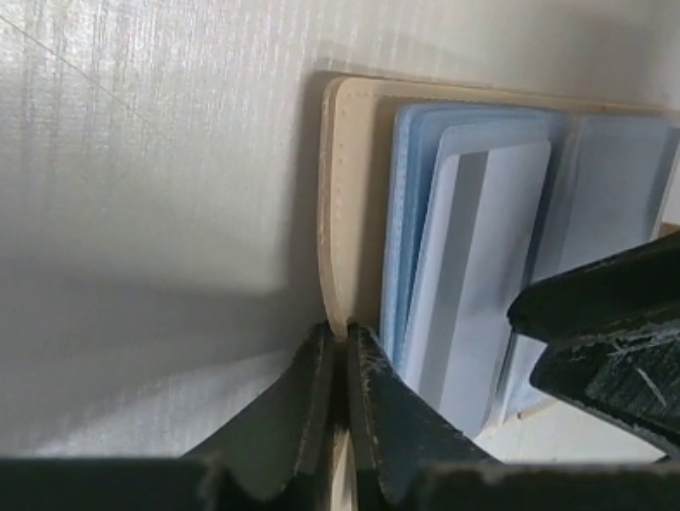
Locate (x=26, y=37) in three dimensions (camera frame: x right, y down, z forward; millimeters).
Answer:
(-43, -30, 94)

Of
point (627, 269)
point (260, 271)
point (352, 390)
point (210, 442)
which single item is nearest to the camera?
point (210, 442)

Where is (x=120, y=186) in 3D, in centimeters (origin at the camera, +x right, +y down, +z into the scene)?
(-3.5, -1.1, 11.0)

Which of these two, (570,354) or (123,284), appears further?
(570,354)

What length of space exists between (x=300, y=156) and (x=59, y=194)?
1.81 inches

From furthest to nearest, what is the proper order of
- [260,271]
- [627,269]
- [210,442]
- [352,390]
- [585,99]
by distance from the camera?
[585,99] > [627,269] > [260,271] > [352,390] > [210,442]

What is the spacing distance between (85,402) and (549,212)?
12.7 cm

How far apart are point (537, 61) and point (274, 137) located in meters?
0.082

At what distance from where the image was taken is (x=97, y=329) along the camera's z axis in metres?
0.116

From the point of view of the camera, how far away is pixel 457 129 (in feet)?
0.467

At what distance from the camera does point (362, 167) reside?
137 millimetres

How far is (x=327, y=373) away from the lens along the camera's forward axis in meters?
0.114

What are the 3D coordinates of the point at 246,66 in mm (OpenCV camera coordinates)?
(-16, -32, 117)

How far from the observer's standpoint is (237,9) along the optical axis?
0.370 feet

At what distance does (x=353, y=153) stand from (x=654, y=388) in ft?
0.277

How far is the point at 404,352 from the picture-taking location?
155 millimetres

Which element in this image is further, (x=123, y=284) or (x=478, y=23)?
(x=478, y=23)

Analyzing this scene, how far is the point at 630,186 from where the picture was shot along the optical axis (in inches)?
8.49

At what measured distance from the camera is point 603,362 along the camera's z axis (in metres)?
0.147

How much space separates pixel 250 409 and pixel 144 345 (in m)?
0.035

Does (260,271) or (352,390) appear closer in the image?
(352,390)

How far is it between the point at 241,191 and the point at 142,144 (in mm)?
22

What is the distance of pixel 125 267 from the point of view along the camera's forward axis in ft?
0.379
